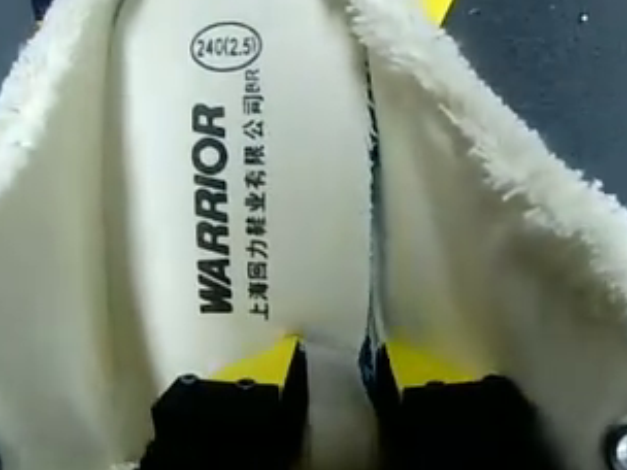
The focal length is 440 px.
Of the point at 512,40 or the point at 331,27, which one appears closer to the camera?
the point at 331,27

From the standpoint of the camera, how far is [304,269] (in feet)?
0.32

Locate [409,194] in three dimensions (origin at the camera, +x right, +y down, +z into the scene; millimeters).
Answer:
(20, -8, 88)

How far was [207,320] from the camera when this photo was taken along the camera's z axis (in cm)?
10.0

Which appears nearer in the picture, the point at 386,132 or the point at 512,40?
the point at 386,132

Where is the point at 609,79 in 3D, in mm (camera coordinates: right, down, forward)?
(91, -46, 105)

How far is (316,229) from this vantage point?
9.6 centimetres

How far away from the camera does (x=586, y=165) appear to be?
109 mm

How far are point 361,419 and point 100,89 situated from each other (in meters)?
0.10

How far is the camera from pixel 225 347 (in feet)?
0.33

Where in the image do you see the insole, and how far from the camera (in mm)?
(199,174), 95 mm

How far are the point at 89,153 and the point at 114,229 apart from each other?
19 mm

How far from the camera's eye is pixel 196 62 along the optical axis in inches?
3.59

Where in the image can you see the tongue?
(331, 444)

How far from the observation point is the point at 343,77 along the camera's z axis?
8.9 cm

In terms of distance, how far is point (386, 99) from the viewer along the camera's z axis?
0.09 meters

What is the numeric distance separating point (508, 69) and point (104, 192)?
11.3 cm

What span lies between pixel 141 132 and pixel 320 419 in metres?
0.08
